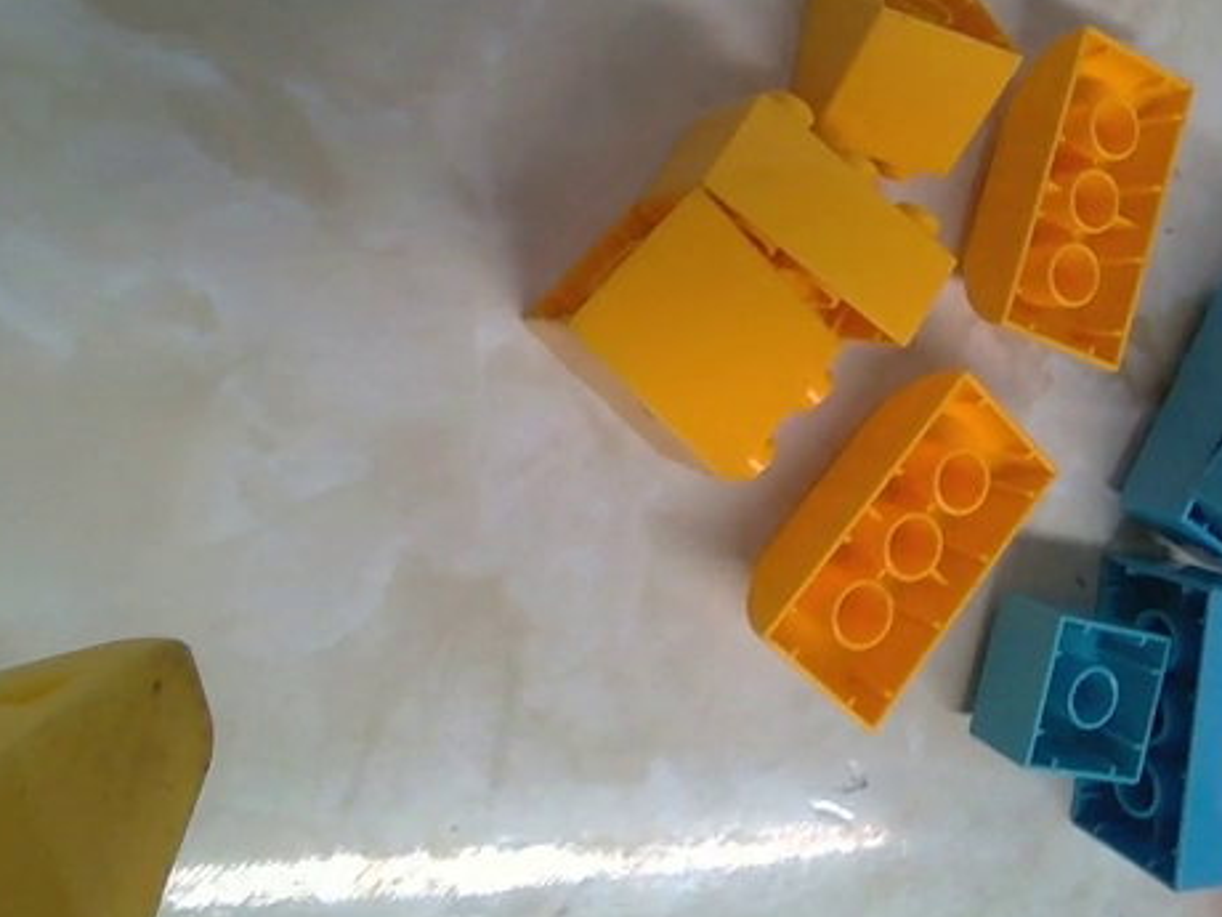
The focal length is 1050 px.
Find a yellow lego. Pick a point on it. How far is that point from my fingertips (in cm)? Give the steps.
Where the fingertips would meet: pixel (727, 701), depth ≈ 9.4 cm
Yellow lego: pixel (875, 564), depth ≈ 19.8 cm
Forward = object depth − fingertip depth = 19.8 − 9.4 = 10.4 cm
Right of the fingertips ≈ 2.9 cm
Down from the fingertips ≈ 1.2 cm
Straight-line distance = √(forward² + right² + down²) = √(10.4² + 2.9² + 1.2²) = 10.9 cm
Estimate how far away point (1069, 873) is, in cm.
24.3
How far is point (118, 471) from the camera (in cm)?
16.6
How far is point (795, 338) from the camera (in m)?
0.17
